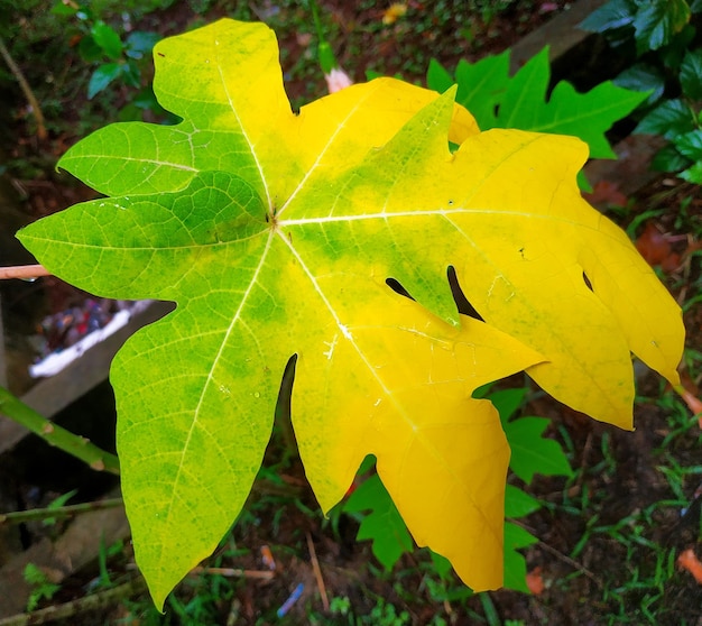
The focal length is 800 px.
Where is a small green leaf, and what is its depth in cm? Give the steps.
Pixel: (534, 103)
Edges: (433, 76), (624, 117)
Span in pixels = √((624 - 433)² + (117 - 76)²) = 195 px
Real span ≈ 13.0 cm
Depth = focal length · real span / span in pixels = 800 · 13.0 / 195 = 53.3 cm
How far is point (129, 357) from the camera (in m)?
0.353
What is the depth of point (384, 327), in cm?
35.6
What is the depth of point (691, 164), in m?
0.609
